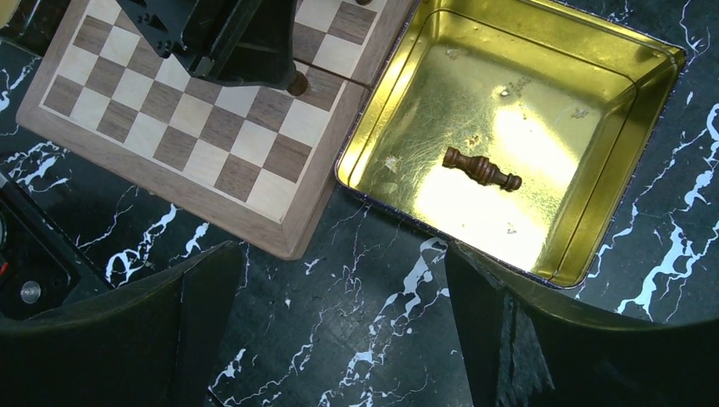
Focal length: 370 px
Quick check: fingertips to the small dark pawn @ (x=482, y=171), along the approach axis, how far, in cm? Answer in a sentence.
Moving straight along its axis, the tool tip reaches the level of the small dark pawn @ (x=482, y=171) after 10.5 centimeters.
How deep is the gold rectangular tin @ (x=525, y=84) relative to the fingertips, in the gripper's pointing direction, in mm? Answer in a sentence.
The fingertips would draw level with the gold rectangular tin @ (x=525, y=84) after a forward move of 169 millimeters.
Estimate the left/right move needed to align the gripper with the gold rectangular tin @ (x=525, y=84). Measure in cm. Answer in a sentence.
The lateral move that lines the hand up with the gold rectangular tin @ (x=525, y=84) is 13.7 centimeters right.
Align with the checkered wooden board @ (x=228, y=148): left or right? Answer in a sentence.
The lateral correction needed for the checkered wooden board @ (x=228, y=148) is to the left.
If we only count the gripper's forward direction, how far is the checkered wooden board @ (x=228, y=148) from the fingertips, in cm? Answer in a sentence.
Depth-wise, along the approach, the checkered wooden board @ (x=228, y=148) lies in front of the fingers by 14.1 centimeters.
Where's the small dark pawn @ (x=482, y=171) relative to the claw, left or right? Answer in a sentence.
Relative to the end effector, the small dark pawn @ (x=482, y=171) falls on the right.
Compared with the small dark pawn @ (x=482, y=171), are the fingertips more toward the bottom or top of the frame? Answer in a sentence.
The fingertips are closer to the bottom edge than the small dark pawn @ (x=482, y=171).
